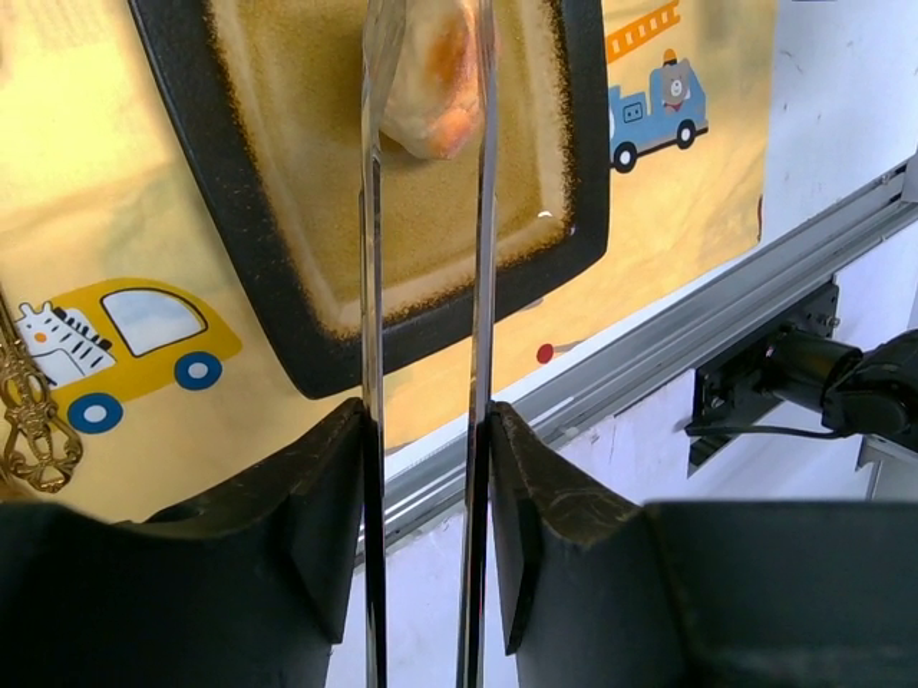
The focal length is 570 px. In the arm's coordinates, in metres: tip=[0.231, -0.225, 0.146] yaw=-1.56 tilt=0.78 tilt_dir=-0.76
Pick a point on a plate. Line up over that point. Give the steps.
Plate: pixel (274, 301)
Going straight down, the gripper lands at: (289, 313)
Gap right in the picture ≈ -0.006 m
Gap up in the picture ≈ 0.006 m
Picture right, in the arm's axes = (cos(yaw), sin(yaw)) = (cos(-1.56), sin(-1.56)) = (0.011, -1.000)
Picture up, in the arm's axes = (-sin(yaw), cos(yaw)) = (1.000, 0.011)
Move = gap right × picture right + gap up × picture up = -0.006 × (0.011, -1.000) + 0.006 × (1.000, 0.011) = (0.006, 0.006) m
Goal = tip + move = (0.231, -0.225) + (0.006, 0.006) = (0.237, -0.219) m
Distance to move = √(0.006² + 0.006²) = 0.008 m
Lined up already (within 0.02 m)? 0.008 < 0.02, so yes
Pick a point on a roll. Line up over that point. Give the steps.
Roll: pixel (432, 79)
Going straight down, the gripper lands at: (289, 313)
Gap right in the picture ≈ 0.052 m
Gap up in the picture ≈ 0.088 m
Picture right, in the arm's axes = (cos(yaw), sin(yaw)) = (cos(-1.56), sin(-1.56)) = (0.011, -1.000)
Picture up, in the arm's axes = (-sin(yaw), cos(yaw)) = (1.000, 0.011)
Move = gap right × picture right + gap up × picture up = 0.052 × (0.011, -1.000) + 0.088 × (1.000, 0.011) = (0.089, -0.051) m
Goal = tip + move = (0.231, -0.225) + (0.089, -0.051) = (0.320, -0.276) m
Distance to move = √(0.089² + (-0.051)²) = 0.103 m
Lined up already (within 0.02 m)? 0.103 ≥ 0.02, so no
